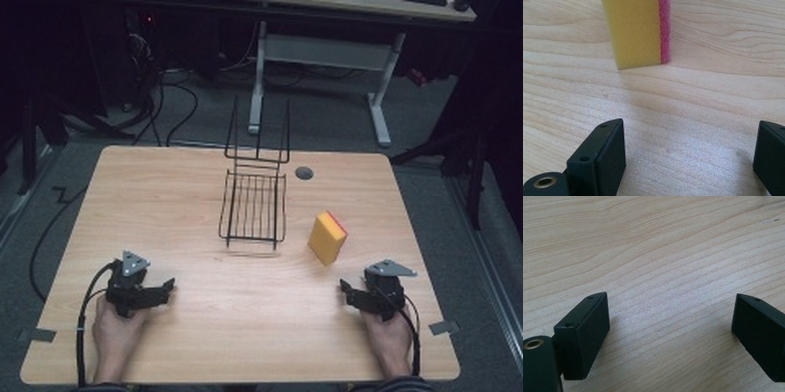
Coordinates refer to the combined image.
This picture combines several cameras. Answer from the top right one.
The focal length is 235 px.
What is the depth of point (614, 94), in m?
0.13
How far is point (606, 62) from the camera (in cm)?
13.9
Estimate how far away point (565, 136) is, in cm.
11.6
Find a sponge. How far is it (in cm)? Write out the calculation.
Location: (639, 34)
Endpoints: (611, 34), (670, 32)
Apparent span = √((670 − 611)² + (34 − 32)²) = 59 px
True span ≈ 2.9 cm
Depth = focal length × true span ÷ apparent span = 235 × 2.9 ÷ 59 = 11.6 cm
